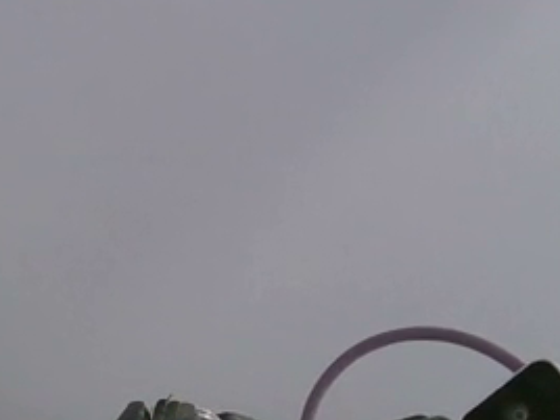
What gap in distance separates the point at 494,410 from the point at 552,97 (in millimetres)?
477

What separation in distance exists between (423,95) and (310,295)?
0.188 meters

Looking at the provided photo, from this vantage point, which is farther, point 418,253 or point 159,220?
point 418,253

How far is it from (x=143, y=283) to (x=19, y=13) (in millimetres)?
232

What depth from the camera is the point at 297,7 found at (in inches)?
26.19

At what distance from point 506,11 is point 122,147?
32.2 cm

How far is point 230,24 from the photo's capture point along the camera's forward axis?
2.161 ft

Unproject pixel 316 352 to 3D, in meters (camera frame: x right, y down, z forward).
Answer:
(0.031, 0.126, 0.721)

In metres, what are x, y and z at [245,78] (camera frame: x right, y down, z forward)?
(-0.029, -0.102, 0.668)

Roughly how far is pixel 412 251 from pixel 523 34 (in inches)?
7.58

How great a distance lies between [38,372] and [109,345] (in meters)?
0.066

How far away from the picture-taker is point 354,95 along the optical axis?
0.684 m

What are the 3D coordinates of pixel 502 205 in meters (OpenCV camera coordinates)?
(0.187, -0.001, 0.723)

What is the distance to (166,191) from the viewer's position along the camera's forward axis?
0.672 metres

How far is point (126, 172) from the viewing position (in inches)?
26.12

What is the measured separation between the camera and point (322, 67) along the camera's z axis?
0.676 m

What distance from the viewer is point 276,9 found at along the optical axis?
663mm

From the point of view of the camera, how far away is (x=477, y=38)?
69.1cm

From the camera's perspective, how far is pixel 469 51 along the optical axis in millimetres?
693
